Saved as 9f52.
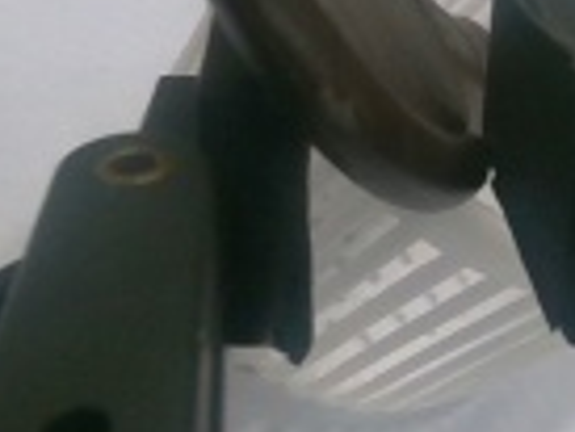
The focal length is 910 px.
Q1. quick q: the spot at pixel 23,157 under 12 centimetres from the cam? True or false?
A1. False

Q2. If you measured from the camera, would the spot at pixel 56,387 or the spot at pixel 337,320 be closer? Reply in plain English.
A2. The spot at pixel 56,387 is the nearer one.

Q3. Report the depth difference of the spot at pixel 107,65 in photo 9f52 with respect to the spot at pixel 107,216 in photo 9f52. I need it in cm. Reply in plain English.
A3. 14.3 centimetres, approximately.

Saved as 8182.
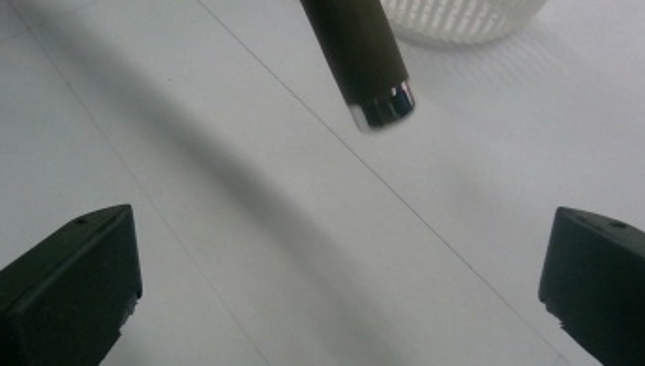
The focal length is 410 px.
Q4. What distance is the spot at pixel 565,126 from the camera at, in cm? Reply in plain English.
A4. Maybe 22.4 centimetres.

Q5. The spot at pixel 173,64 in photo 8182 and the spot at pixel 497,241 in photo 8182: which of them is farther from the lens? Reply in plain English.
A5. The spot at pixel 173,64 in photo 8182 is further.

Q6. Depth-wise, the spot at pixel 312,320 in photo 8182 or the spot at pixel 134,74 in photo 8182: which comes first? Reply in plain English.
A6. The spot at pixel 312,320 in photo 8182 sits closer.

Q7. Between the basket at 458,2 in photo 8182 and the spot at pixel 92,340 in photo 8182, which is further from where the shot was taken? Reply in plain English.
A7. The basket at 458,2 in photo 8182 sits farther back.

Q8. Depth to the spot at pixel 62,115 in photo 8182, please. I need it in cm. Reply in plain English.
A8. The spot at pixel 62,115 in photo 8182 sits about 20.4 centimetres away.

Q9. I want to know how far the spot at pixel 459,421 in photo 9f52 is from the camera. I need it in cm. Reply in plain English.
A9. The spot at pixel 459,421 in photo 9f52 sits about 21.6 centimetres away.

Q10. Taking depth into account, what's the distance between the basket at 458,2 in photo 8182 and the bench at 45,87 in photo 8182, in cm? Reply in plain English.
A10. roughly 22.3 centimetres

